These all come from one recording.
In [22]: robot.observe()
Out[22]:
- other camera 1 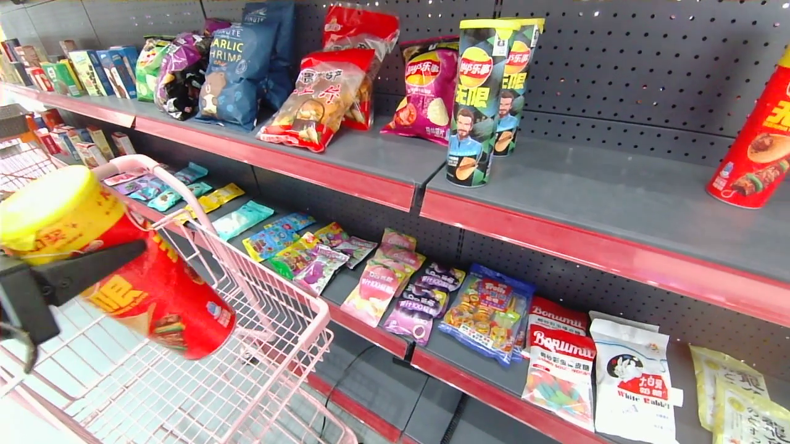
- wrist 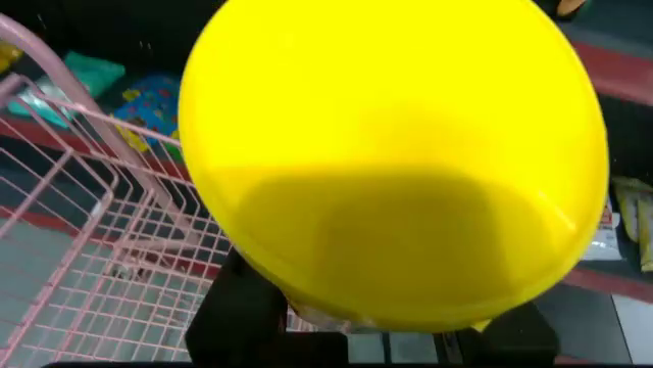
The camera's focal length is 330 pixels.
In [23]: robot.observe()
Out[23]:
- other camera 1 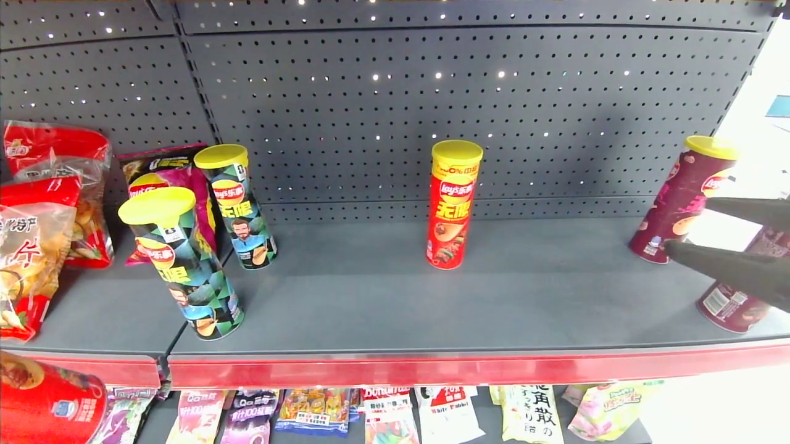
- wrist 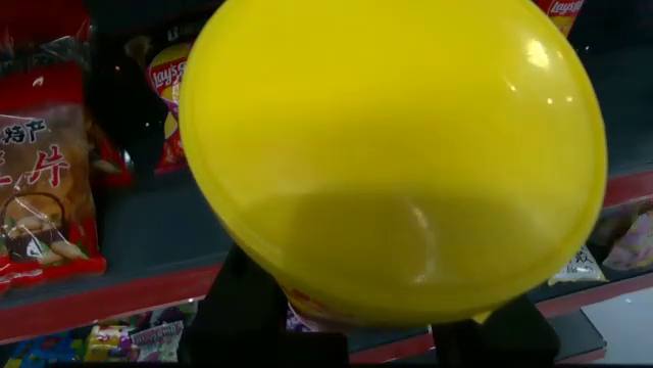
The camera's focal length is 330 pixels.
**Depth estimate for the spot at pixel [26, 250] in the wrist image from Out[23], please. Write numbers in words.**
thirty-six centimetres

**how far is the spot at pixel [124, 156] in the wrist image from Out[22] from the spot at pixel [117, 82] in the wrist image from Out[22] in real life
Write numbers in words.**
thirty-six centimetres

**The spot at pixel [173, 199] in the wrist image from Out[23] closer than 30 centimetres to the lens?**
no

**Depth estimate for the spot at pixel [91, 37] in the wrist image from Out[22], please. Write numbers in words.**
seventy-nine centimetres

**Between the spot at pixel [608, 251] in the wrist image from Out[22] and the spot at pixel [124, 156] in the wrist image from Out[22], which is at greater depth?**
the spot at pixel [608, 251] in the wrist image from Out[22]

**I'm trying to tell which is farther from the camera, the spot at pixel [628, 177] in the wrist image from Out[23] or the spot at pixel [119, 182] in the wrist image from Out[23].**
the spot at pixel [119, 182] in the wrist image from Out[23]

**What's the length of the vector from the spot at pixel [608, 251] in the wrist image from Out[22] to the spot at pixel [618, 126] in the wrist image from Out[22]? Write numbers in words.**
thirty centimetres

